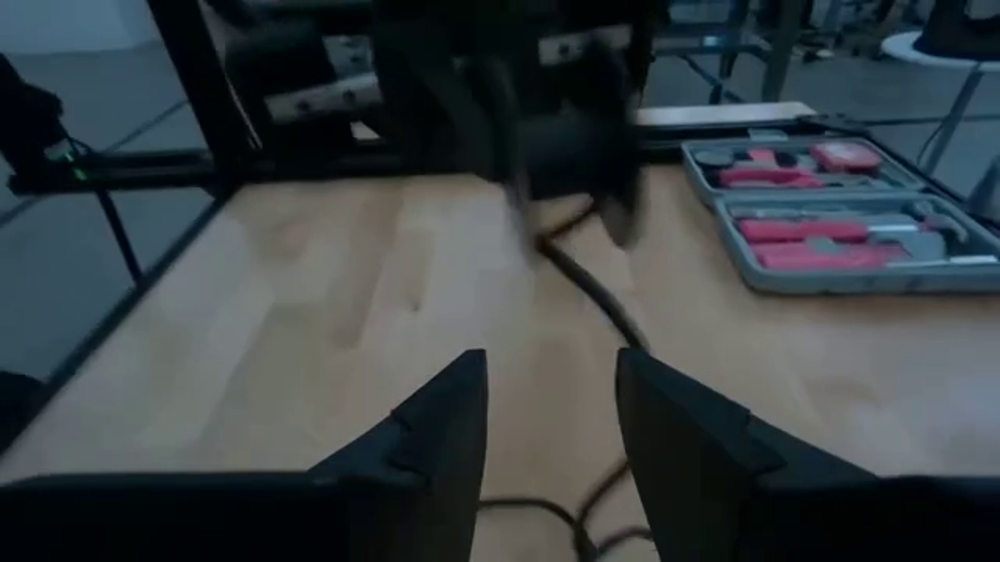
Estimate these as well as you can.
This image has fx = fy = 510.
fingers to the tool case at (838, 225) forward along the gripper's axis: 327 mm.
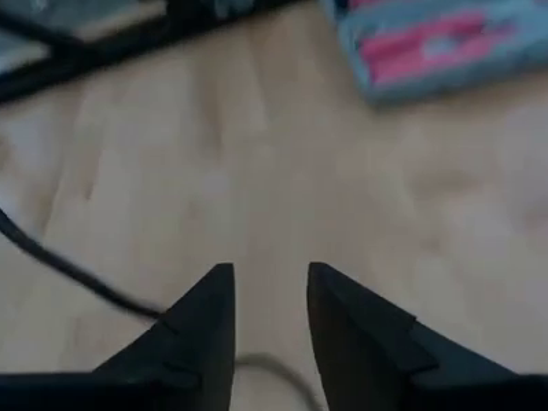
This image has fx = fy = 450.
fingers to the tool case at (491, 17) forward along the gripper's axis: 317 mm.
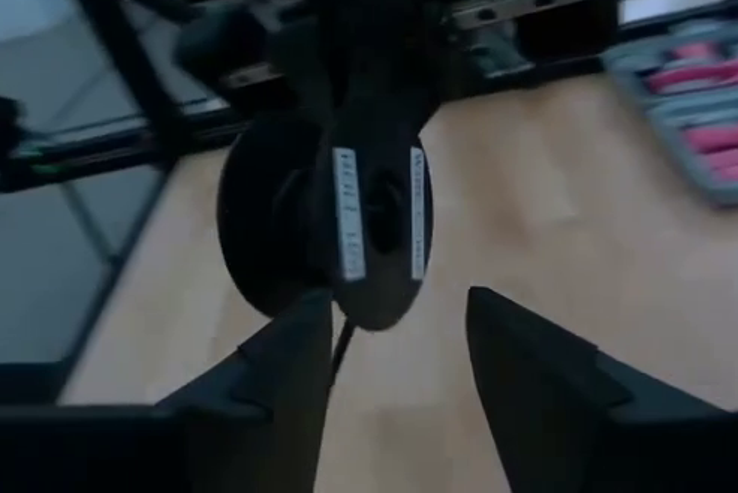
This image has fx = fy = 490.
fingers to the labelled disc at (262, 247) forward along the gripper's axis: 24 mm.
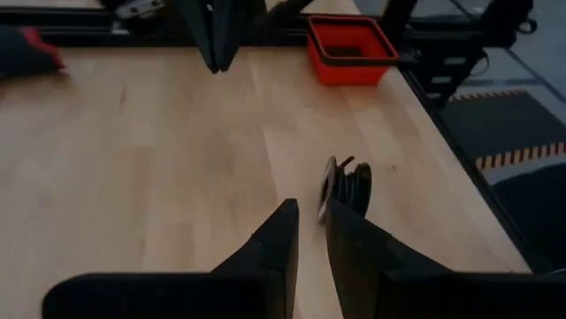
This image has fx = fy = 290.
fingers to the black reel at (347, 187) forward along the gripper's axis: 135 mm.
